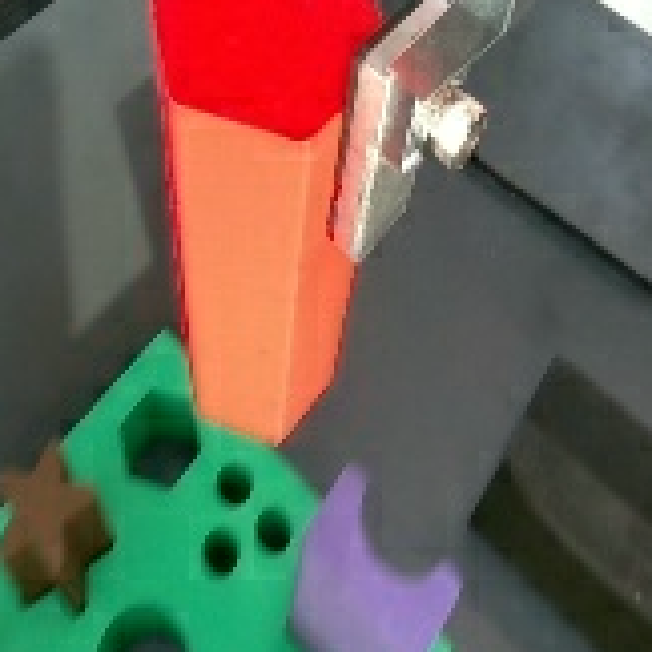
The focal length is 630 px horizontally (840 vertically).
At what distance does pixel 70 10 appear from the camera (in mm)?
394

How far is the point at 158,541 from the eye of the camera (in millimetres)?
365

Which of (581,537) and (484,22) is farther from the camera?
(581,537)

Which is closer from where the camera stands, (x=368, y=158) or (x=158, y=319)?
(x=368, y=158)

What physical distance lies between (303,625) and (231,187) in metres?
0.25

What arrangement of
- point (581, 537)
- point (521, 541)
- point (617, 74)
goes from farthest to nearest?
point (617, 74) → point (581, 537) → point (521, 541)

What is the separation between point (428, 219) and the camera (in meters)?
0.56

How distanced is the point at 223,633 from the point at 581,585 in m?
0.21

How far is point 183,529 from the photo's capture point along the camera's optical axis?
37.0cm

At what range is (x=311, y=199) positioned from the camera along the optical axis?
0.12 metres

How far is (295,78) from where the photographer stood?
115 millimetres

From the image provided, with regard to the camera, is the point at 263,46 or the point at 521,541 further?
the point at 521,541

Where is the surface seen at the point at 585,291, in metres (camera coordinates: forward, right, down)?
(0.544, 0.209, -0.022)

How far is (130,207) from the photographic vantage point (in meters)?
0.43

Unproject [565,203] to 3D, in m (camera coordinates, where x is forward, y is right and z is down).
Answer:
(0.559, 0.201, -0.079)

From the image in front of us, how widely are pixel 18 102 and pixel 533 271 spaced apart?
0.41 meters

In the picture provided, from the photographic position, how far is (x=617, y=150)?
0.54m

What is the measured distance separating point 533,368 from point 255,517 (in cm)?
24.3

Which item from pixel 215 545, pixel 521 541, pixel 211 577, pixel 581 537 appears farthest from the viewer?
pixel 581 537

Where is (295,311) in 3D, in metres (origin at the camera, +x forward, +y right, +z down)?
(0.143, -0.007, -0.002)

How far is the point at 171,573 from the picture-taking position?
358 millimetres

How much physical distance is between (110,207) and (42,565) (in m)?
0.19
